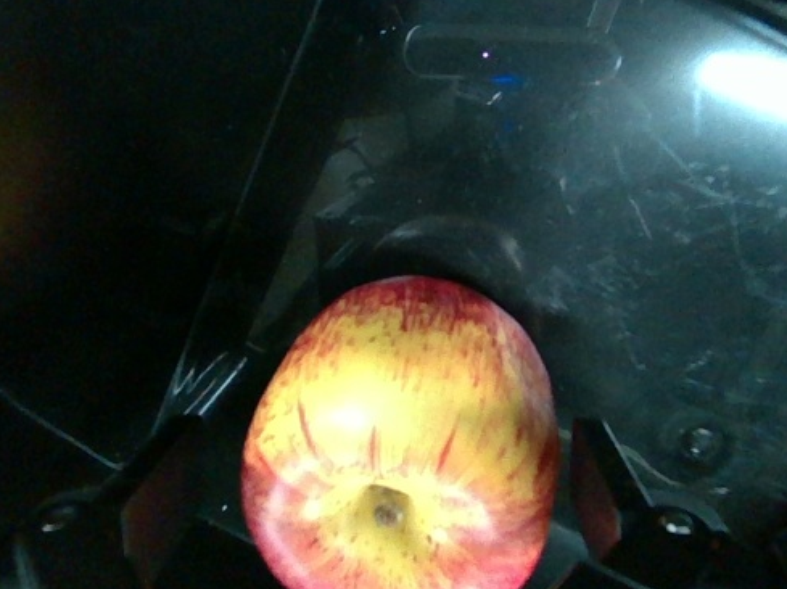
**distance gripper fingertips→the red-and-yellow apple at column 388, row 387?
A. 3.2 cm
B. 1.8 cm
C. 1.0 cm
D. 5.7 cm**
D.

